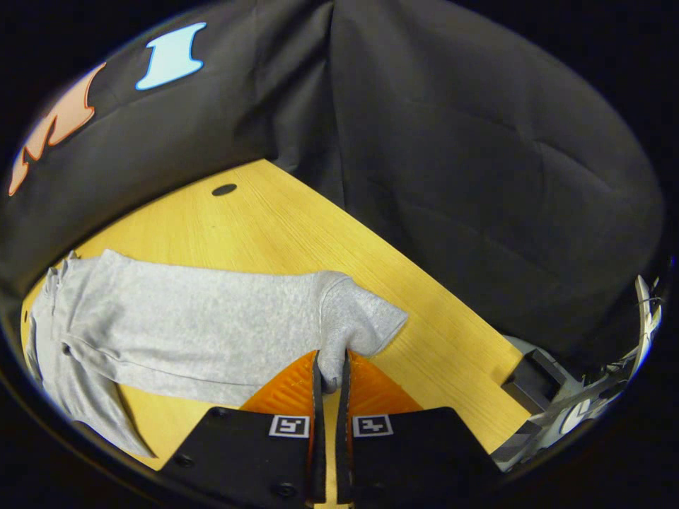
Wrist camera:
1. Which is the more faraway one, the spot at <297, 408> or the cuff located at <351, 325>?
That's the cuff located at <351, 325>.
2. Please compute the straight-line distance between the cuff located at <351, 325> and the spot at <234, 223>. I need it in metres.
Around 0.265 m.
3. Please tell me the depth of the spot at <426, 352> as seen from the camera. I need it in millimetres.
Around 172 mm.
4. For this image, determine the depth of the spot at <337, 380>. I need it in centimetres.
10.6 cm from the camera.
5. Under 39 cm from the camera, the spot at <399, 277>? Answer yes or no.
yes
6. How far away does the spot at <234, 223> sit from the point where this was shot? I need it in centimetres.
The depth is 32.5 cm.
